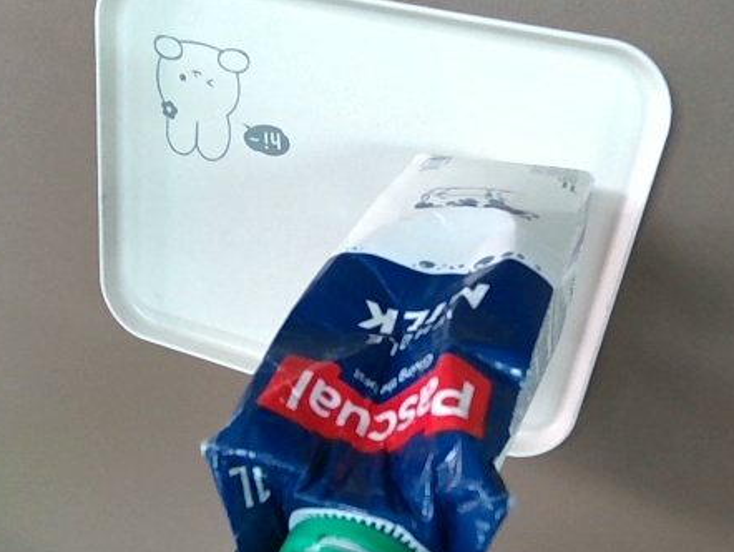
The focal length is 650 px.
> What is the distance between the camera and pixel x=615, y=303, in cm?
32.4 cm
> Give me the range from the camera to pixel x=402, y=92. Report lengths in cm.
33.3 cm
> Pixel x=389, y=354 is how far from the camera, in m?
0.147 m
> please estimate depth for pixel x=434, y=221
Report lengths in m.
0.188 m
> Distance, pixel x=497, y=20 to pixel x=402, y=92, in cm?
5.8 cm
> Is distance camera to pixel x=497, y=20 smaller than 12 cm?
No
